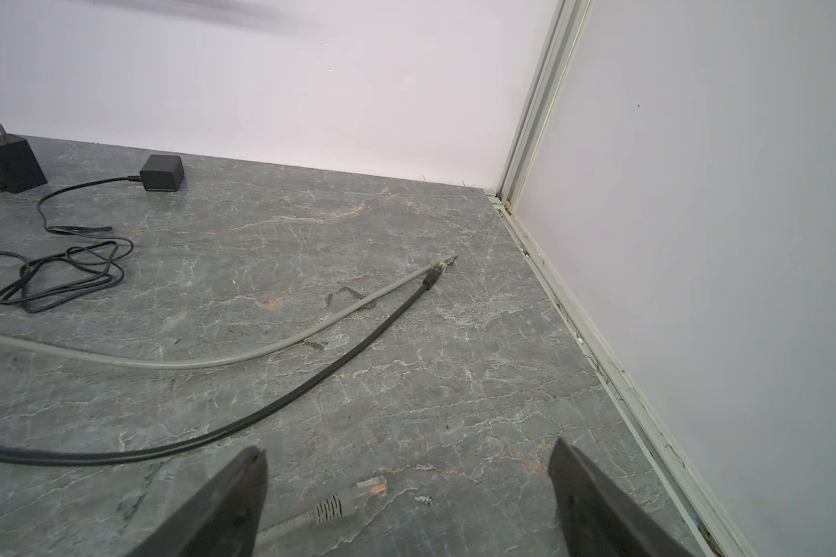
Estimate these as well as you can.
Q1. Before grasping the grey plug at (365, 489), should you move the gripper right? Write 1 for yes and 0 for no.
A1. 0

Q2. Please report the distance between the lens and the grey plug at (365, 489). Round it. Answer in a sentence.
A2. From where the picture was taken, the grey plug at (365, 489) is about 20 centimeters away.

Q3. How much up-down offset separates the grey plug at (365, 489) from the TCP's approach line in the tool frame? Round it. Answer in a sentence.
A3. The gripper's vertical error to the grey plug at (365, 489), expressed in its own frame, is 11 centimeters down.

